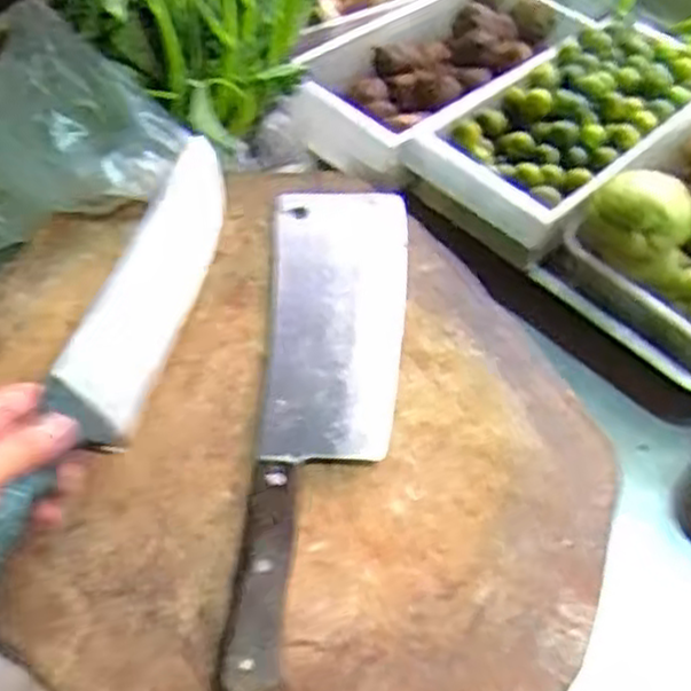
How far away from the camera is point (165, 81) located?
62.8cm

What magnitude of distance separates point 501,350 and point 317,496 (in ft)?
0.524

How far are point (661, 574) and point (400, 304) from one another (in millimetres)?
256

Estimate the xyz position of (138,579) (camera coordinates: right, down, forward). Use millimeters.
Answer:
(-121, 137, 509)

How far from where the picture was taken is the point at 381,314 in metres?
0.594

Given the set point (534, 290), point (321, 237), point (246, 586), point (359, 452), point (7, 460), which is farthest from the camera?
point (534, 290)

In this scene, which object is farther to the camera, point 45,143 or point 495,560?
point 45,143

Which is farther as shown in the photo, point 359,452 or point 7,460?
point 359,452

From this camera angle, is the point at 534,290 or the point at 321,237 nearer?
the point at 321,237

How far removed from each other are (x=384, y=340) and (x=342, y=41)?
0.996 feet

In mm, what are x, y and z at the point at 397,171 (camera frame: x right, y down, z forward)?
(40, -136, 681)

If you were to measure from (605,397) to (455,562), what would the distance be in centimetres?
22.1

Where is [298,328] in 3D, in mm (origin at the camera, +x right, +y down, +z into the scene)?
(-32, -12, 589)

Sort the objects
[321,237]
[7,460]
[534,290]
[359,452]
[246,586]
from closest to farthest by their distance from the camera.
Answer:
1. [7,460]
2. [246,586]
3. [359,452]
4. [321,237]
5. [534,290]

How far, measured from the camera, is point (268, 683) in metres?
0.465

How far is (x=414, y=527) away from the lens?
526 mm

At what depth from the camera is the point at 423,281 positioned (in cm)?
61.7

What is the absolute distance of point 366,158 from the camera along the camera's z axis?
679 mm

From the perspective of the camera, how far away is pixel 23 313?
2.001 ft

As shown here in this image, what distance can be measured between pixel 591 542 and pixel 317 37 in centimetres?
46.6

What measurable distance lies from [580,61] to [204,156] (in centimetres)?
35.3

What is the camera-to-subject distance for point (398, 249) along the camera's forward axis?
0.626 metres

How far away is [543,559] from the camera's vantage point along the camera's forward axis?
513 mm
